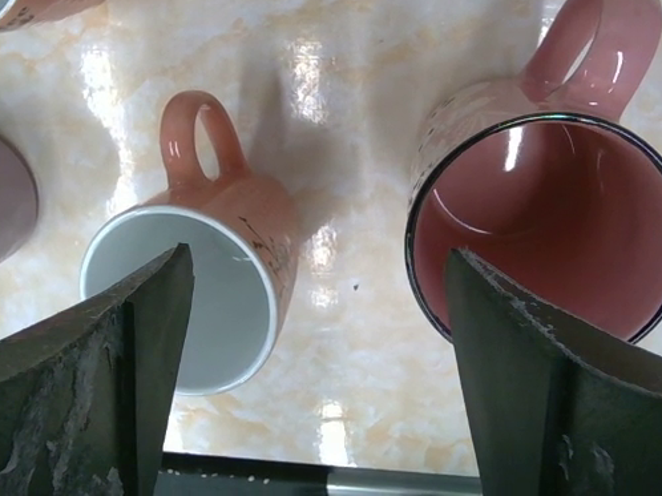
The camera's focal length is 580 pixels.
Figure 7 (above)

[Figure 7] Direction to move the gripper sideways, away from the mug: right.
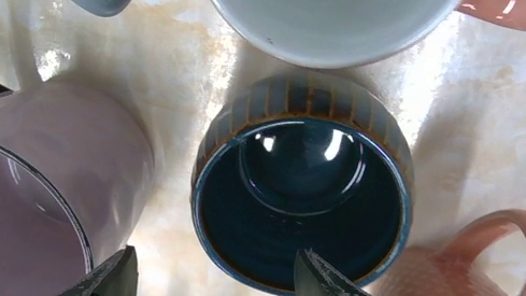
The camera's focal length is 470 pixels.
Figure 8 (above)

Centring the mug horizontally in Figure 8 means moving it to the right.
